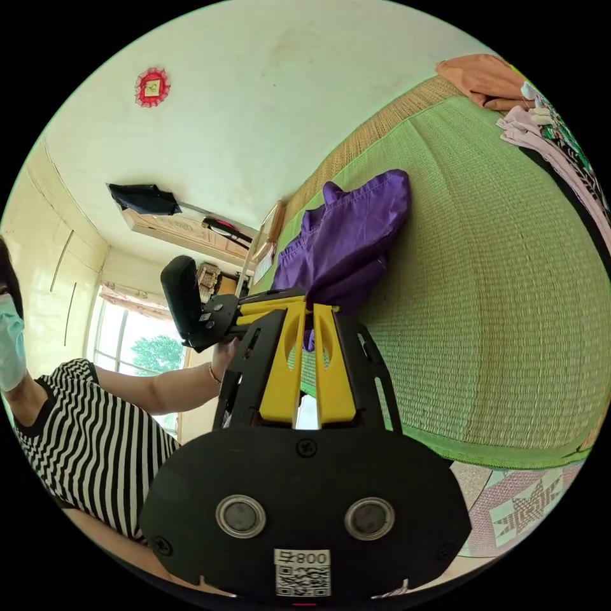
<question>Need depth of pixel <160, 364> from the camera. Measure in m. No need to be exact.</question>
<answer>2.77 m.</answer>
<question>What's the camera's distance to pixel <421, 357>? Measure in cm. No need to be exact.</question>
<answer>The camera is 21 cm from pixel <421, 357>.</answer>
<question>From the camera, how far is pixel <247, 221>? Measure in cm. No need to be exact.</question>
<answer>Somewhere near 140 cm.</answer>
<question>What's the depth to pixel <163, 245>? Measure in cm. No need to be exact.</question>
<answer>Somewhere near 203 cm.</answer>
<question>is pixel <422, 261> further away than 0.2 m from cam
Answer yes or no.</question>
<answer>yes</answer>
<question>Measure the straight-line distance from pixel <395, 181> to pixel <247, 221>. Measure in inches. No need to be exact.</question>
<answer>About 56 in.</answer>
